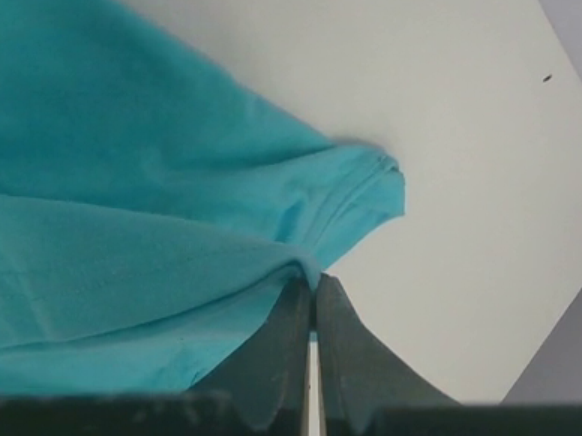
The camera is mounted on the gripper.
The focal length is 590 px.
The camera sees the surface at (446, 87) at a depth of 0.308m.
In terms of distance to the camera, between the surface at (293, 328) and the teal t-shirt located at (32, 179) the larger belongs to the teal t-shirt located at (32, 179).
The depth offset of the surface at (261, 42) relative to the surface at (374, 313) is -0.085m.
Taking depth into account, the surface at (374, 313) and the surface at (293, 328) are 0.241m apart.
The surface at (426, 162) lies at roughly 0.318m from the camera.
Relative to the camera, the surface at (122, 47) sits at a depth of 0.224m.
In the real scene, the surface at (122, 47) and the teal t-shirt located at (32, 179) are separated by 0.062m, point to point.
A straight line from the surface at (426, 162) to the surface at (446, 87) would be 0.042m long.
